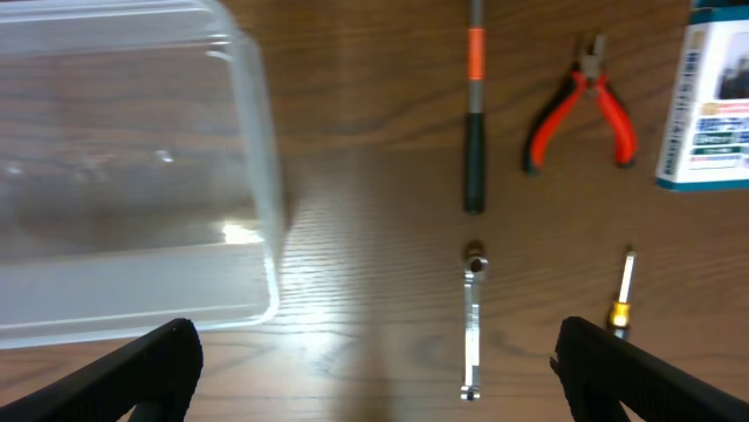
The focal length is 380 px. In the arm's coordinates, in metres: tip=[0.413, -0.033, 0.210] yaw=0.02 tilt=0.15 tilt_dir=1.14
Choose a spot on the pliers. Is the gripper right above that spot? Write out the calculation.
Pliers: at (586, 80)
Where the gripper would land: (354, 173)
Gap right in the picture ≈ 0.174 m
Gap up in the picture ≈ 0.073 m
Picture right, in the arm's axes = (cos(yaw), sin(yaw)) = (cos(0.02), sin(0.02)) = (1.000, 0.020)
Picture up, in the arm's axes = (-sin(yaw), cos(yaw)) = (-0.020, 1.000)
Move = gap right × picture right + gap up × picture up = 0.174 × (1.000, 0.020) + 0.073 × (-0.020, 1.000) = (0.173, 0.076) m
Goal = tip + move = (0.413, -0.033) + (0.173, 0.076) = (0.586, 0.043) m
Distance to move = √(0.173² + 0.076²) = 0.189 m
Lined up (within 0.02 m)? 0.189 ≥ 0.02, so no
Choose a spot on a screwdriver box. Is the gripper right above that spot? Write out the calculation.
Screwdriver box: at (703, 163)
Where the gripper would land: (354, 173)
Gap right in the picture ≈ 0.269 m
Gap up in the picture ≈ 0.012 m
Picture right, in the arm's axes = (cos(yaw), sin(yaw)) = (cos(0.02), sin(0.02)) = (1.000, 0.020)
Picture up, in the arm's axes = (-sin(yaw), cos(yaw)) = (-0.020, 1.000)
Move = gap right × picture right + gap up × picture up = 0.269 × (1.000, 0.020) + 0.012 × (-0.020, 1.000) = (0.269, 0.017) m
Goal = tip + move = (0.413, -0.033) + (0.269, 0.017) = (0.682, -0.016) m
Distance to move = √(0.269² + 0.017²) = 0.270 m
Lined up (within 0.02 m)? 0.270 ≥ 0.02, so no
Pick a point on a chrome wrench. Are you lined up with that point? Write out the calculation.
Chrome wrench: at (476, 263)
Where the gripper would land: (354, 173)
Gap right in the picture ≈ 0.103 m
Gap up in the picture ≈ -0.078 m
Picture right, in the arm's axes = (cos(yaw), sin(yaw)) = (cos(0.02), sin(0.02)) = (1.000, 0.020)
Picture up, in the arm's axes = (-sin(yaw), cos(yaw)) = (-0.020, 1.000)
Move = gap right × picture right + gap up × picture up = 0.103 × (1.000, 0.020) + (-0.078) × (-0.020, 1.000) = (0.105, -0.076) m
Goal = tip + move = (0.413, -0.033) + (0.105, -0.076) = (0.518, -0.109) m
Distance to move = √(0.105² + (-0.076)²) = 0.130 m
Lined up (within 0.02 m)? 0.130 ≥ 0.02, so no
